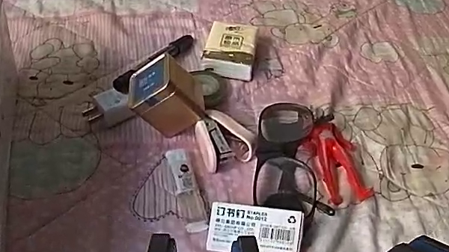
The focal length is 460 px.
Prompt: From the camera's view, which side of the white plug adapter faces away from the pale pink stapler, right or left, so a sideways reach there won't hit the pale pink stapler?
Response: Left.

Prompt: If the white plug adapter were stacked directly on top of the cream tissue pack, which way would the white plug adapter have to shift sideways in the image: left or right?
Response: Right.

Prompt: Measuring in pixels up from the bottom edge of the photo, is the white plug adapter at a lesser height than the cream tissue pack?
Response: Yes.

Prompt: Reading the picture as a north-up map, is the white plug adapter further north than the cream tissue pack?
Response: No.

